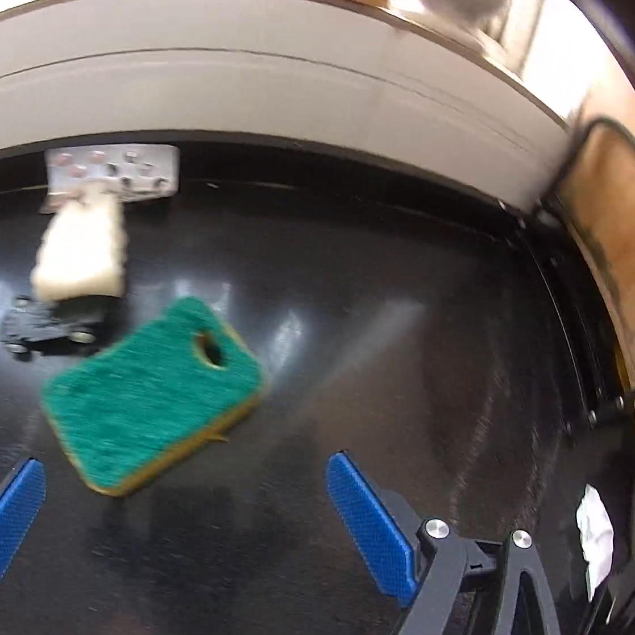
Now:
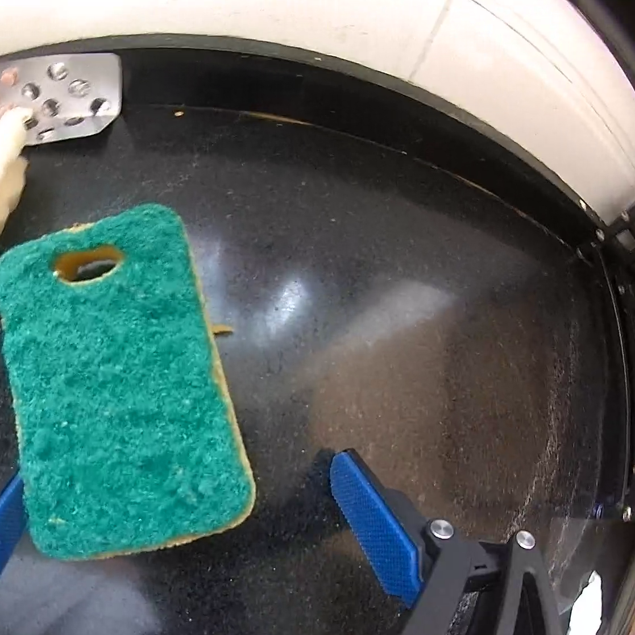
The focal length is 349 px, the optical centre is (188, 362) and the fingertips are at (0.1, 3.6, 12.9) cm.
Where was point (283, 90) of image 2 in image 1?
[280, 165]
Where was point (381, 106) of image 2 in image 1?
[343, 171]
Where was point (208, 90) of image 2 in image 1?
[232, 168]
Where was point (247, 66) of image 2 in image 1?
[255, 152]
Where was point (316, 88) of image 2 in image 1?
[301, 164]
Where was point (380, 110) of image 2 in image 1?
[343, 173]
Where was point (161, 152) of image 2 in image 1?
[201, 213]
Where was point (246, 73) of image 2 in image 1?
[255, 156]
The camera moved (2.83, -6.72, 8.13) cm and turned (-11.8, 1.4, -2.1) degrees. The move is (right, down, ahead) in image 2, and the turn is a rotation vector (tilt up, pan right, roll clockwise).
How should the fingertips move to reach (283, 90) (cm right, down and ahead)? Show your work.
In image 1: (280, 165)
Lens distortion: too large to triangulate
Depth by eye ≈ 13.8 cm
Right of the camera ≈ 5.0 cm
Down from the camera ≈ -14.4 cm
Offset = (right, down, depth) - fingertips = (5.0, -14.4, 13.8) - (0.1, 3.6, 12.9) = (4.9, -18.0, 0.9) cm
Would the fingertips close on that exact spot? no
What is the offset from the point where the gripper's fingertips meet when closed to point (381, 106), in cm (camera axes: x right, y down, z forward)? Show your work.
In image 1: (343, 171)
Lens distortion: too large to triangulate
Depth by eye ≈ 12.7 cm
Right of the camera ≈ 10.4 cm
Down from the camera ≈ -13.7 cm
Offset = (right, down, depth) - fingertips = (10.4, -13.7, 12.7) - (0.1, 3.6, 12.9) = (10.3, -17.3, -0.2) cm
Would the fingertips close on that exact spot? no
